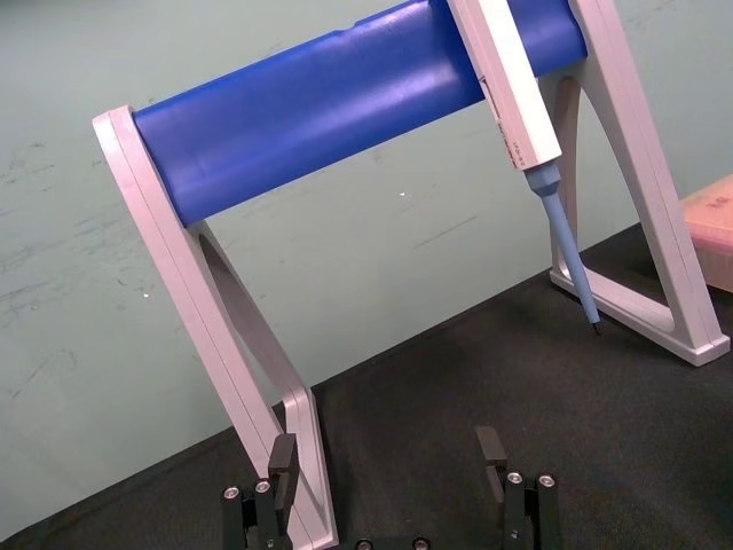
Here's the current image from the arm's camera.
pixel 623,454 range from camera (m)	0.25
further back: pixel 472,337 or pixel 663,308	pixel 472,337
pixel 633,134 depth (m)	0.26
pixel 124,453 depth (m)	0.71
